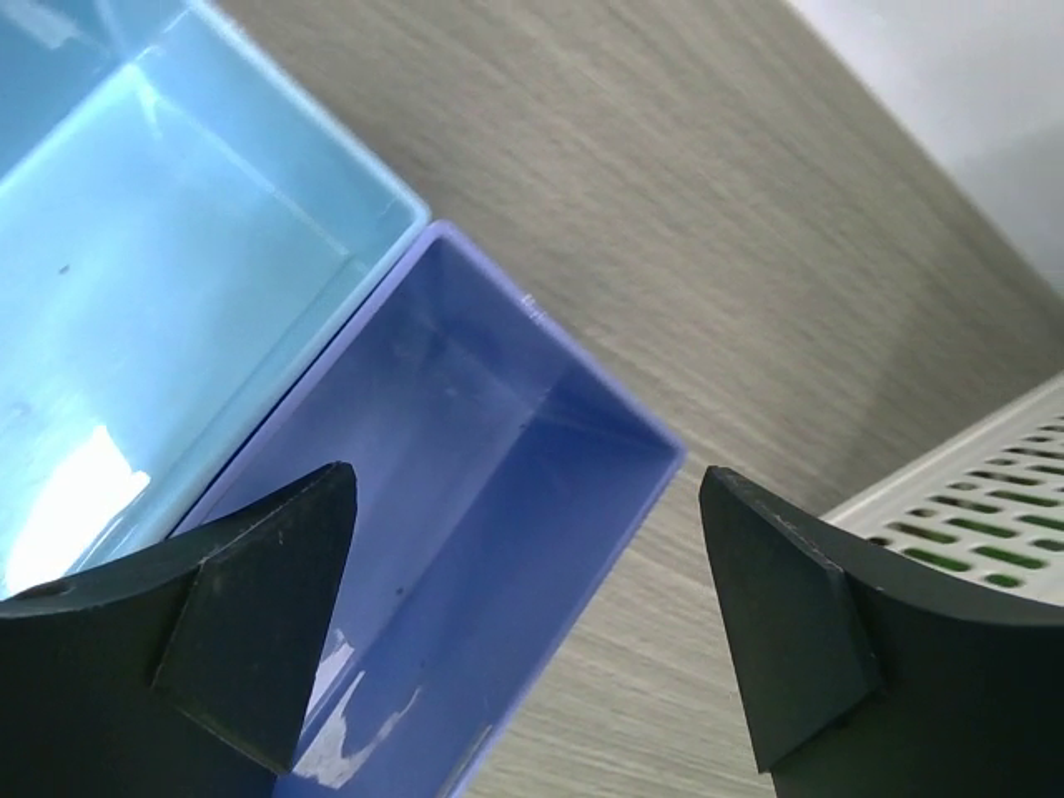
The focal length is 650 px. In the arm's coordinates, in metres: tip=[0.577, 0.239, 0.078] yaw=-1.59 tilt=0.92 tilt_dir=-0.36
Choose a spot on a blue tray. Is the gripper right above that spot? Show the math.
Blue tray: pixel (197, 225)
Spot straight below the gripper: (459, 453)
Gap right in the picture ≈ -0.069 m
Gap up in the picture ≈ 0.061 m
Picture right, in the arm's axes = (cos(yaw), sin(yaw)) = (cos(-1.59), sin(-1.59)) = (-0.019, -1.000)
Picture up, in the arm's axes = (-sin(yaw), cos(yaw)) = (1.000, -0.019)
Move = gap right · picture right + gap up · picture up = -0.069 · (-0.019, -1.000) + 0.061 · (1.000, -0.019) = (0.062, 0.068) m
Target = tip + move = (0.577, 0.239) + (0.062, 0.068) = (0.639, 0.307) m
Distance to move = √(0.062² + 0.068²) = 0.092 m
Lined up (within 0.02 m)? 0.092 ≥ 0.02, so no
